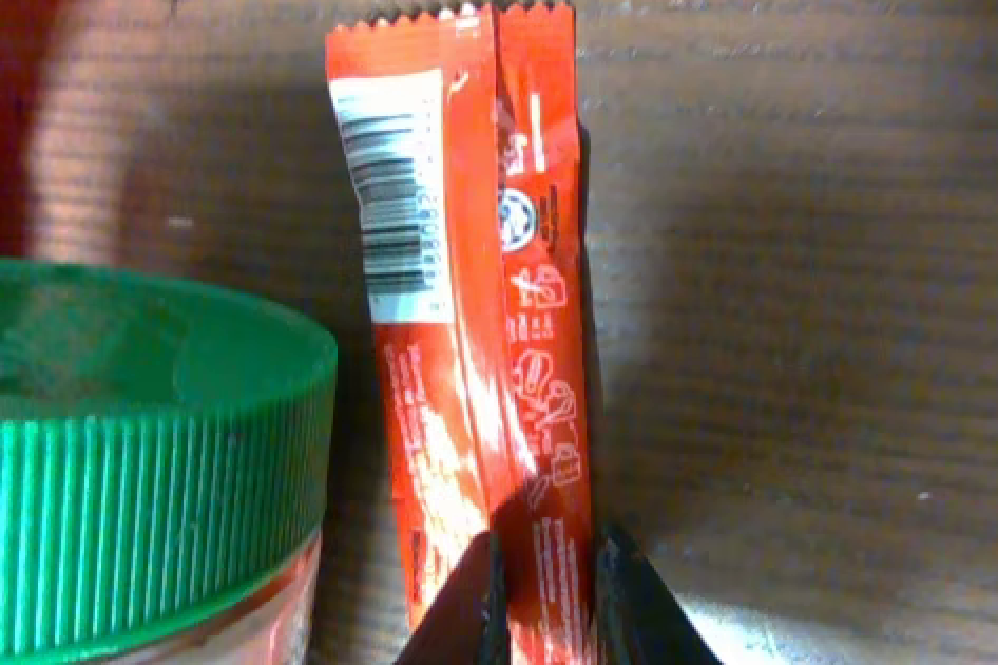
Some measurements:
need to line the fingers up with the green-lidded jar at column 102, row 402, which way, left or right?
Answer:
Left.
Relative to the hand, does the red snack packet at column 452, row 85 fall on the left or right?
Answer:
Left.
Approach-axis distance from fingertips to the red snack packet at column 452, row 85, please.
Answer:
Approximately 25 millimetres.
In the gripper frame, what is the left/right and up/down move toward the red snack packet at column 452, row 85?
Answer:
11 millimetres left and 64 millimetres up.
